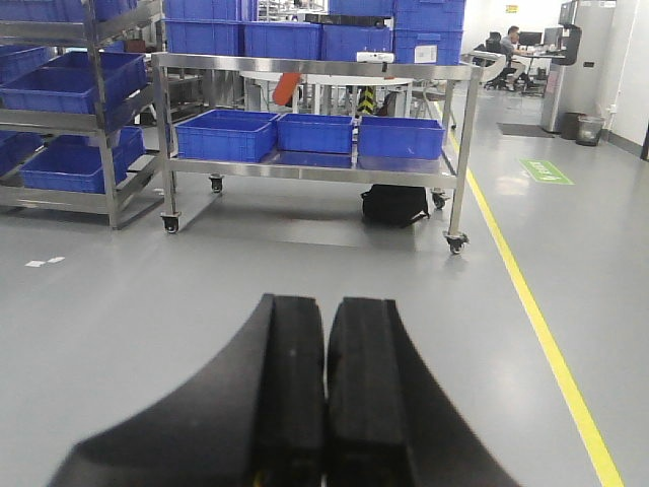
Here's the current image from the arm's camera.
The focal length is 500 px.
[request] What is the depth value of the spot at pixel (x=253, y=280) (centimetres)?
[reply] It's 209.7 centimetres away.
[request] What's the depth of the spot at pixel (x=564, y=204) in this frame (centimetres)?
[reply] 309.4 centimetres.
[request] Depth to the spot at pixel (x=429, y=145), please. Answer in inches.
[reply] It's about 103.4 inches away.
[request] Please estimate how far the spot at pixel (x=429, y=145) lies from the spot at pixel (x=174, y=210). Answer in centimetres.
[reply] Somewhere around 135.4 centimetres.
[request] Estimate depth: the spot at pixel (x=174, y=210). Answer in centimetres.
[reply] I'd say 252.6 centimetres.
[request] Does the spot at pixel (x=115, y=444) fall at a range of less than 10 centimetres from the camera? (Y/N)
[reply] Y
